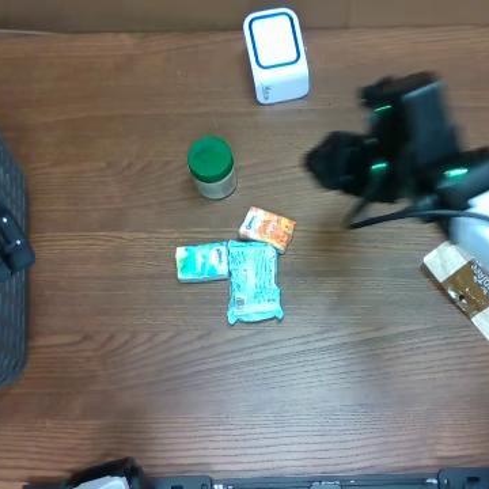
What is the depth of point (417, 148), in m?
0.585
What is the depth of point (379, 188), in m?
0.674
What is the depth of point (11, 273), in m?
0.503
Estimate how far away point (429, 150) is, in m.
0.589
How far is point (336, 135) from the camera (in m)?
0.697
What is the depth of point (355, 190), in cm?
69.7
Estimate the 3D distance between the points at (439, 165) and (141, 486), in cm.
47.7
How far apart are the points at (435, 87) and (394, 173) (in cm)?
10.4
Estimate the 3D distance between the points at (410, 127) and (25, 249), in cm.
36.4
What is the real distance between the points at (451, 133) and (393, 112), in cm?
5.9
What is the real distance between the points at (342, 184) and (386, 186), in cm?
5.0
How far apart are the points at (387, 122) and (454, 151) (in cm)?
7.1
